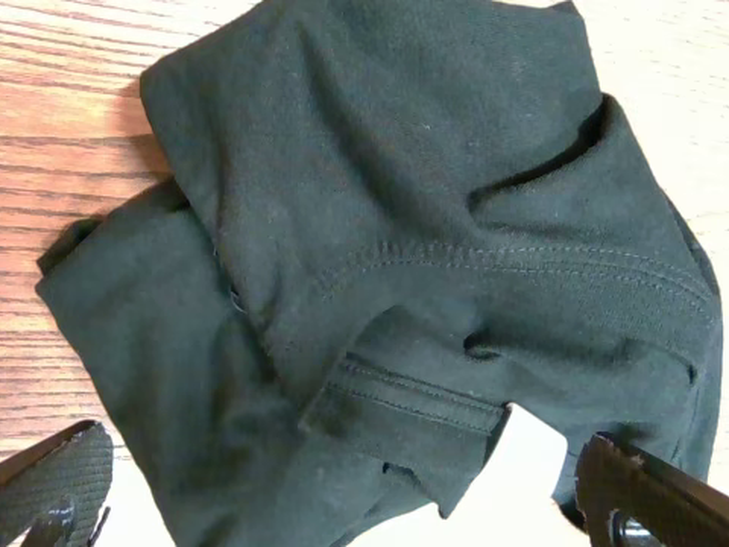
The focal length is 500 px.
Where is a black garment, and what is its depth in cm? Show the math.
Position in the image: (465, 265)
Edge pixels: (55, 315), (673, 209)
Apparent size = √((673 - 55)² + (315 - 209)²) = 627 px
Actual size ≈ 19.1 cm
Distance = focal length × actual size / apparent size = 500 × 19.1 / 627 = 15.2 cm
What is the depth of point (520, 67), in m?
0.139
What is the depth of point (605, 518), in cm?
8.6
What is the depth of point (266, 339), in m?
0.140
